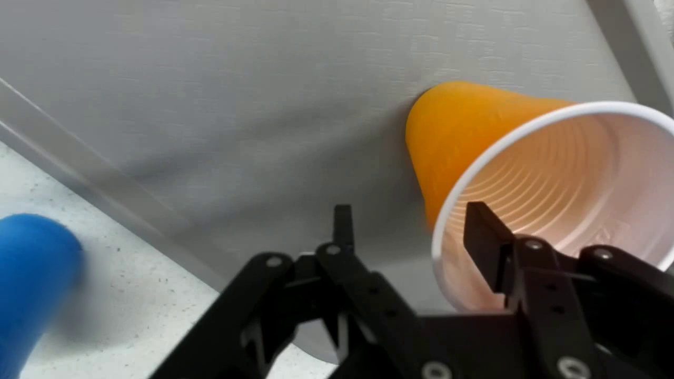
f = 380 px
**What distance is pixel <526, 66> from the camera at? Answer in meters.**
Approximately 0.226 m

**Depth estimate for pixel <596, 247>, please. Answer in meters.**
Approximately 0.120 m

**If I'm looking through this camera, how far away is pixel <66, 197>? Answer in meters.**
Approximately 0.243 m

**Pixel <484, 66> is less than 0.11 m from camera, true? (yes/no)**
No

